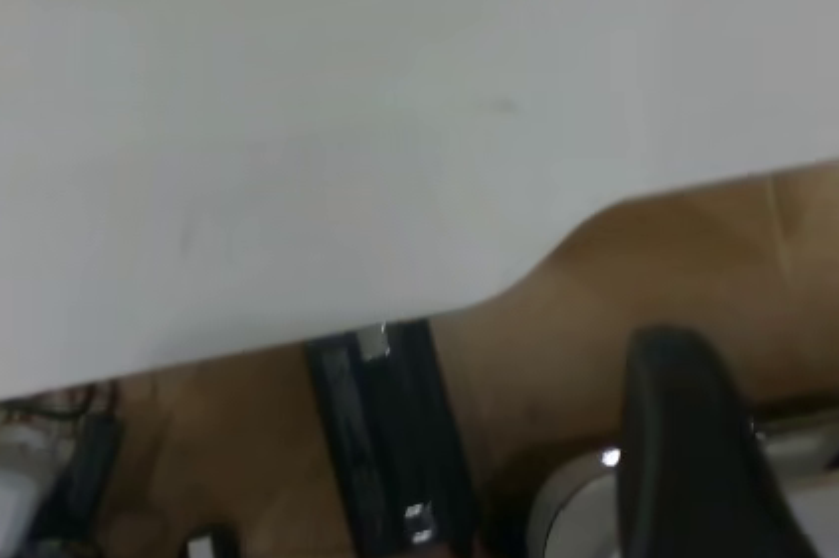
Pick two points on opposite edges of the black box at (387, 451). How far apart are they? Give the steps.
Actual size: about 13.7 cm
Edges: (334, 466), (459, 433)
Size in pixels = sqrt((459 - 334)^2 + (466 - 433)^2) = 129 px
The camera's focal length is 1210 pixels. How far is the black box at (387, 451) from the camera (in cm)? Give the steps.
Depth = focal length * actual size / size in pixels = 1210 * 13.7 / 129 = 128.5 cm
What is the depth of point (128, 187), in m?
0.389
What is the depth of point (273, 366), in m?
1.313
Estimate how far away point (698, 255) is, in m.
1.334
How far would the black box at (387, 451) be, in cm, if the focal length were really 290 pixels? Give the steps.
Depth = focal length * actual size / size in pixels = 290 * 13.7 / 129 = 30.8 cm
